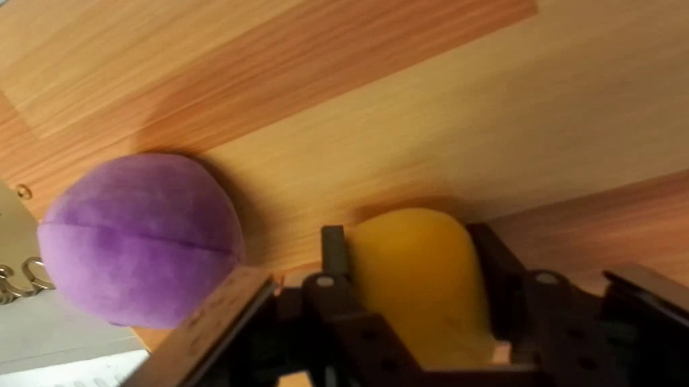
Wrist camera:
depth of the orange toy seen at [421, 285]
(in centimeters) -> Looks like 14.0 centimeters.
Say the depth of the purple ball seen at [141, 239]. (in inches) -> The depth is 5.9 inches.
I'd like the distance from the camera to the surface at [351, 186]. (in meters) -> Maybe 0.179 meters.
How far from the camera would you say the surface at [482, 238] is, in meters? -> Maybe 0.157 meters.
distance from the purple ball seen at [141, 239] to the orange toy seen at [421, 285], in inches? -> It comes to 3.4 inches.
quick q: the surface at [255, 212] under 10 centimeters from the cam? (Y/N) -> N
